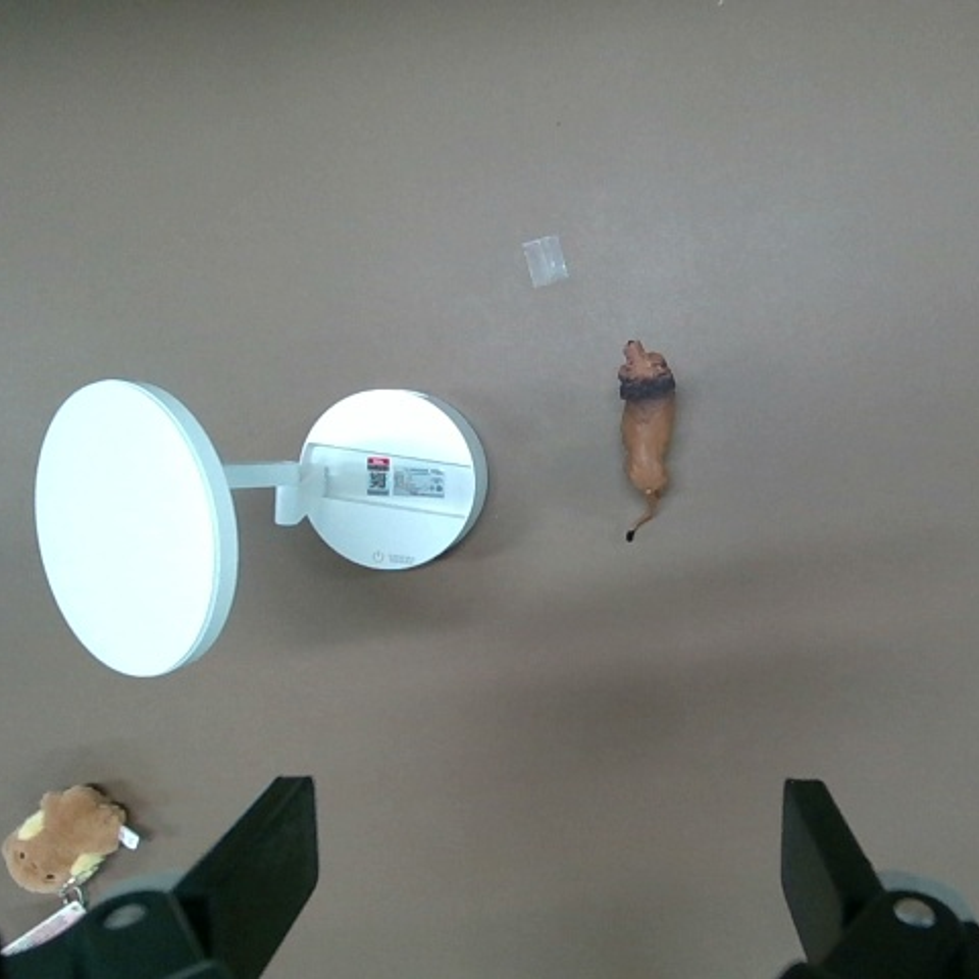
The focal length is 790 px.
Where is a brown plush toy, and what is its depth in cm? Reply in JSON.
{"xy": [66, 837], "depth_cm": 56.6}
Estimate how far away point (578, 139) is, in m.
0.513
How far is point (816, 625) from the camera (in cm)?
53.6
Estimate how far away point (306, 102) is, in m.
0.523
